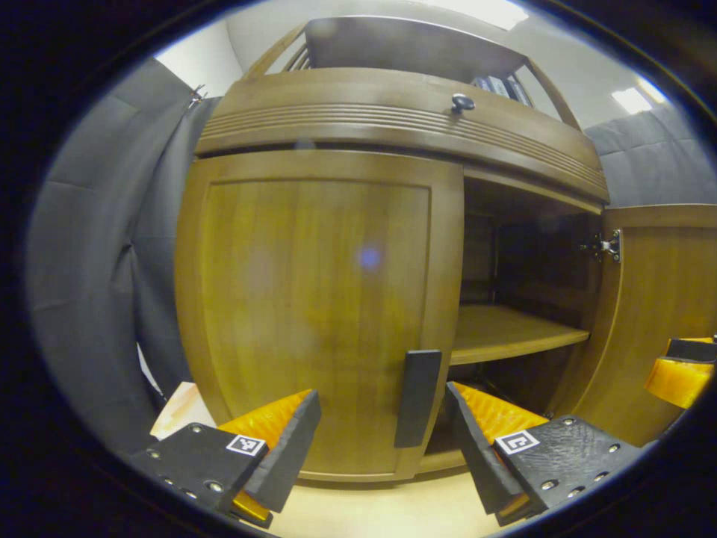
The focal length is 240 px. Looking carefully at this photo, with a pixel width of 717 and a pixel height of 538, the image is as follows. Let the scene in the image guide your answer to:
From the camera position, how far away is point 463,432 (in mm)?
85

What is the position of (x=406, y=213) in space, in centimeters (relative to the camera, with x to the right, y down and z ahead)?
(4.3, -5.8, 20.9)

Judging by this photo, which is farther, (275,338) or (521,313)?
(521,313)

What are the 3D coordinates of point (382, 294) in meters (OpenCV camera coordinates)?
(0.021, 0.026, 0.213)

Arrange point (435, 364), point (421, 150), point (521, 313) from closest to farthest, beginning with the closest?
point (435, 364) < point (421, 150) < point (521, 313)

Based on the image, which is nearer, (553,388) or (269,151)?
(269,151)

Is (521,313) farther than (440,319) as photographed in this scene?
Yes

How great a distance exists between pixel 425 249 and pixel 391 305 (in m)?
0.066

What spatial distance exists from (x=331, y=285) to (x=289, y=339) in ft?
0.242

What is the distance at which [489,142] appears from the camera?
204 mm

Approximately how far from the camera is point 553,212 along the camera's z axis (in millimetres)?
295

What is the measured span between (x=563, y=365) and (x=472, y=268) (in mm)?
366

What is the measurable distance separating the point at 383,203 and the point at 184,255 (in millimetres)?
210

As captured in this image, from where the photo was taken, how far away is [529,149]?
0.669 ft

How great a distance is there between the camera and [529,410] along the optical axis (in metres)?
0.332

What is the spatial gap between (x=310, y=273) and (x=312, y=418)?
0.441 feet

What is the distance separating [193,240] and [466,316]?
45.1 centimetres

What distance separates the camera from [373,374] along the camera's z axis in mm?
219

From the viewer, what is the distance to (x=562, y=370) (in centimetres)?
27.6

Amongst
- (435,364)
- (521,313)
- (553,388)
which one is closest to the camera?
(435,364)

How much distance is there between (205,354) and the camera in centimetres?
20.8

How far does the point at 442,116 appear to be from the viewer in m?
0.202

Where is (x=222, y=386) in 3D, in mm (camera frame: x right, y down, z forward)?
(-162, 152, 212)
